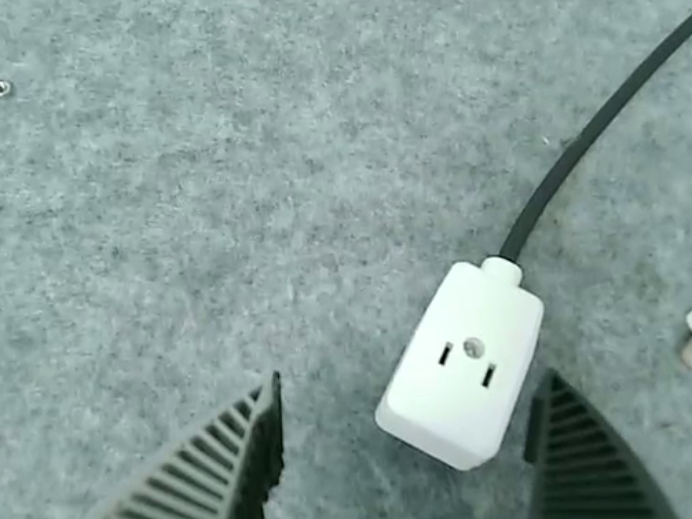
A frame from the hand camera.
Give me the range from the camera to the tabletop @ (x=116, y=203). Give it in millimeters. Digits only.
187
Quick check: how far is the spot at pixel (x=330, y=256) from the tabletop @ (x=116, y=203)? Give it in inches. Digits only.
2.6
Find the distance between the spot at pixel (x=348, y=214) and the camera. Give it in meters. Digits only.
0.191
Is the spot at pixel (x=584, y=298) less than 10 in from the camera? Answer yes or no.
yes
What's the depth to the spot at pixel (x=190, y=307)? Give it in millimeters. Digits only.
177
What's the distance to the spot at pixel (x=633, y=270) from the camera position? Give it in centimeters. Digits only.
19.0
